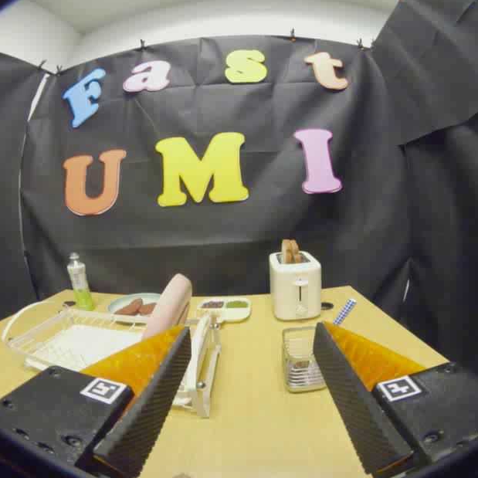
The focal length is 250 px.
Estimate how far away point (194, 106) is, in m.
0.898
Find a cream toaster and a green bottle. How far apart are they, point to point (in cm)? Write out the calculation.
Cream toaster: at (296, 277), depth ≈ 60.0 cm
Green bottle: at (76, 268), depth ≈ 60.0 cm
Gap in the image plane ≈ 63.5 cm
Depth gap = 60.0 − 60.0 = 0.0 cm
Total distance = √(gap in the image plane² + depth gap²) = √(63.5² + 0.0²) = 63.5 cm
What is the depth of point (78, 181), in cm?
84.3
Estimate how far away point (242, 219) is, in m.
0.931
